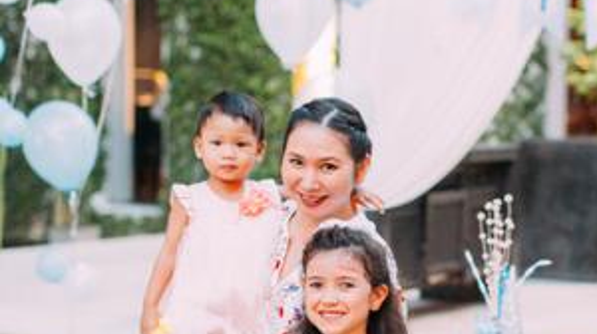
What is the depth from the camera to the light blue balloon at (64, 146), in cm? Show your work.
Edge pixels: (60, 100), (60, 191)
Real span across the line of sight ≈ 27.6 cm
Apparent span = 191 - 100 = 91 px
Focal length ≈ 1540 px
Distance = focal length * real span / apparent span = 1540 * 27.6 / 91 = 467.1 cm
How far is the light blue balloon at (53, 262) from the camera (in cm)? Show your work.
Edge pixels: (53, 245), (53, 283)
Real span across the line of sight ≈ 13.0 cm
Apparent span = 283 - 245 = 38 px
Distance = focal length * real span / apparent span = 1540 * 13.0 / 38 = 526.8 cm
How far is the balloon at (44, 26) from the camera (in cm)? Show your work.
Edge pixels: (46, 2), (46, 44)
Real span across the line of sight ≈ 12.8 cm
Apparent span = 44 - 2 = 42 px
Distance = focal length * real span / apparent span = 1540 * 12.8 / 42 = 469.3 cm
